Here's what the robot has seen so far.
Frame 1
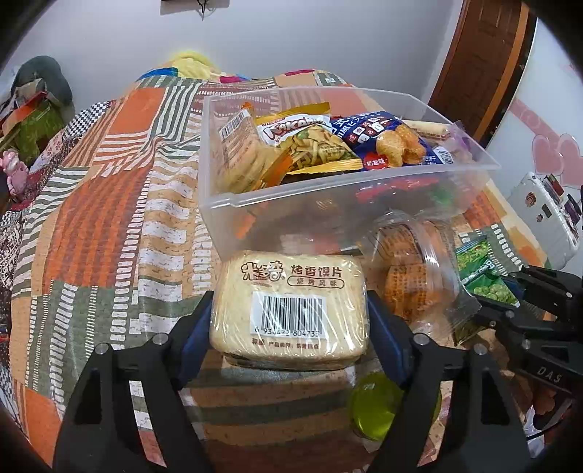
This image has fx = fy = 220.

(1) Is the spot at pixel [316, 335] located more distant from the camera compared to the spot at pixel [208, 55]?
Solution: no
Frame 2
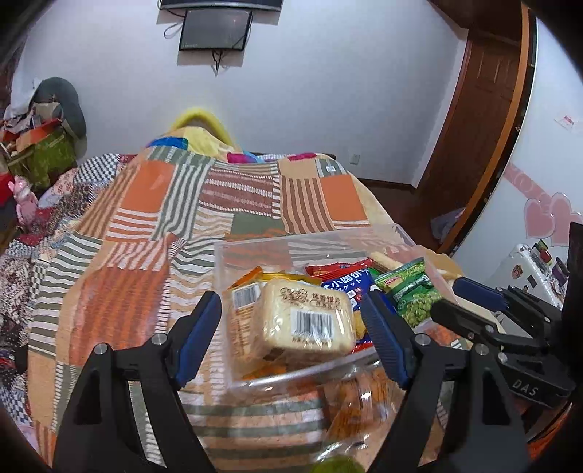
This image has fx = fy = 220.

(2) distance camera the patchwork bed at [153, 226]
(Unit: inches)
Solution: about 16.8 in
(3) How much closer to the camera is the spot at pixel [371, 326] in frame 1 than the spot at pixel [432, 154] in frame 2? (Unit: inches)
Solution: 66.8 in
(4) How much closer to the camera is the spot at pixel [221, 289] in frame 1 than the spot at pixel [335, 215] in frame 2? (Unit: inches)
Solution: 17.6 in
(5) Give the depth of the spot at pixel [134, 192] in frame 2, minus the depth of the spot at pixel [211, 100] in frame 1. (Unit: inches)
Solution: 11.1 in
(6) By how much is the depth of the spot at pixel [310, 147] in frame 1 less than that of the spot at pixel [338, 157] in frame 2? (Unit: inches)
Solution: 61.9 in
